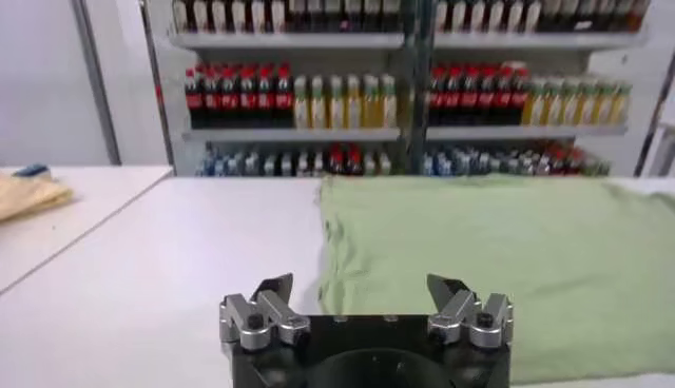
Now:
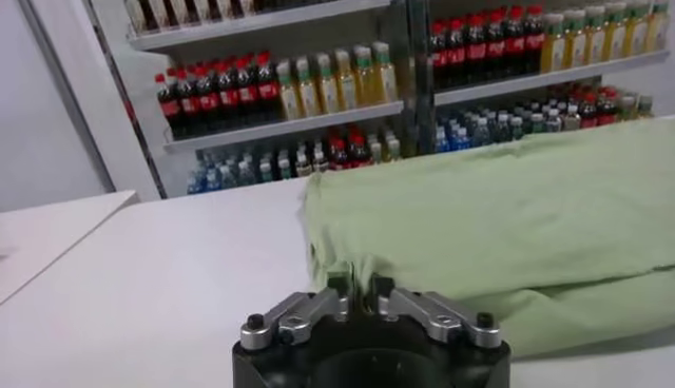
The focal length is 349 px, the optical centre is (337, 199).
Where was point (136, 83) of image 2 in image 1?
[167, 73]
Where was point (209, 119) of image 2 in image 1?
[227, 116]
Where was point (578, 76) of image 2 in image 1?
[550, 133]
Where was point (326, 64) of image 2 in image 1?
[337, 86]
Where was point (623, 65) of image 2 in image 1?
[590, 132]
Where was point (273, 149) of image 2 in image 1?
[278, 152]
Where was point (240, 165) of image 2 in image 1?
[247, 161]
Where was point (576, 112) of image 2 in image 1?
[546, 164]
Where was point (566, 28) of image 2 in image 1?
[546, 92]
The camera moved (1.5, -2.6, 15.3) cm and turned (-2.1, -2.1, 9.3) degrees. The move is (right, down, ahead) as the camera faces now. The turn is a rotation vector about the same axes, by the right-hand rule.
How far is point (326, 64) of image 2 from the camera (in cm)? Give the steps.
Match in image 1: (337, 86)
Lens distortion: small
Corrected for the turn = (337, 86) rotated by (2.1, 2.1, -9.3) degrees = (330, 72)
Parallax in y = 72 - 64 = 8 px, too small to triangulate
Depth ≈ 123.6 cm
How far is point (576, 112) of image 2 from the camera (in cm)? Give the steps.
Match in image 1: (546, 164)
Lens distortion: small
Corrected for the turn = (546, 164) rotated by (2.1, 2.1, -9.3) degrees = (555, 115)
Parallax in x = 555 - 576 = -21 px
Pixels from centre = 555 - 337 = 218 px
Depth = (focal length · move right - pixels from centre · move ahead) / parallax = (349 · 1.5 - 218 · 15.3) / (-21) = (523.5 - 3335.4) / (-21) = -2811.9 / (-21) = 133.9 cm
